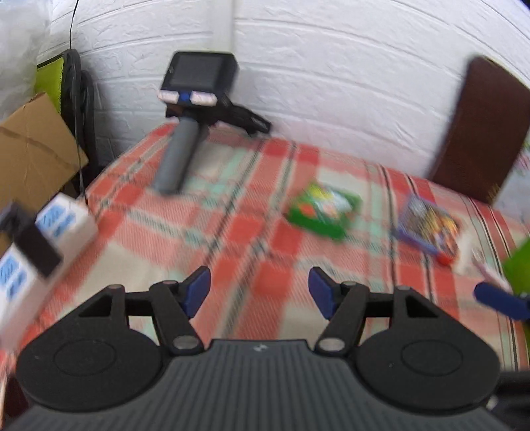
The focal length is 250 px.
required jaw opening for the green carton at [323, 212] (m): 0.062
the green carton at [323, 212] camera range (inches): 9.3
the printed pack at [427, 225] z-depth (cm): 23.9
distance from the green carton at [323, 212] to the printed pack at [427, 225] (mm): 134
